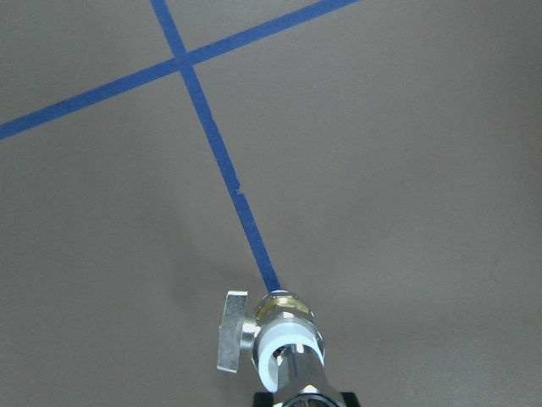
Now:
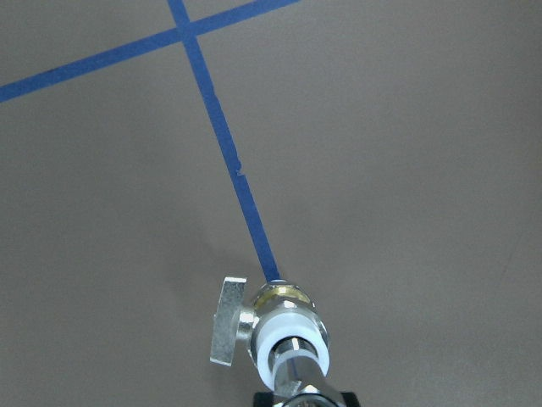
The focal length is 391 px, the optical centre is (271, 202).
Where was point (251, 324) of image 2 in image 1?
[253, 333]
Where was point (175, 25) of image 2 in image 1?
[173, 56]
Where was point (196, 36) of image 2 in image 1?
[193, 65]
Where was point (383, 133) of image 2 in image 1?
[372, 148]
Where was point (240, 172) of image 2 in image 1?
[239, 191]
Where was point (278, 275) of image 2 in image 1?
[278, 286]
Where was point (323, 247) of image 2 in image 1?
[320, 257]
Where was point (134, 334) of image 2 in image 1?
[146, 346]
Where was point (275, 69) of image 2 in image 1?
[268, 92]
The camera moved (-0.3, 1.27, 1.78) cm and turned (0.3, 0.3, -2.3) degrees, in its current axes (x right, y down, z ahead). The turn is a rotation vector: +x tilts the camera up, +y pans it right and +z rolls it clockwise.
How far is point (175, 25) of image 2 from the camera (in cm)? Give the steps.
Same point in image 1: (173, 56)
Lens distortion: small
With the camera's turn undone = (173, 56) rotated by (-0.3, -0.3, 2.3) degrees = (177, 54)
Parallax in y = 54 - 25 = 29 px
Pixels from centre = 54 - 202 = -148 px
Depth = (focal length * move down - pixels from centre * move ahead) / parallax = (391 * 1.27 - (-148) * 1.78) / 29 = (496.57 - (-263.44)) / 29 = 760.01 / 29 = 26.2 cm
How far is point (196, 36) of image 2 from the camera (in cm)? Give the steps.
Same point in image 1: (193, 65)
Lens distortion: small
With the camera's turn undone = (193, 65) rotated by (-0.3, -0.3, 2.3) degrees = (197, 64)
Parallax in y = 64 - 36 = 28 px
Pixels from centre = 64 - 202 = -138 px
Depth = (focal length * move down - pixels from centre * move ahead) / parallax = (391 * 1.27 - (-138) * 1.78) / 28 = (496.57 - (-245.64)) / 28 = 742.21 / 28 = 26.5 cm
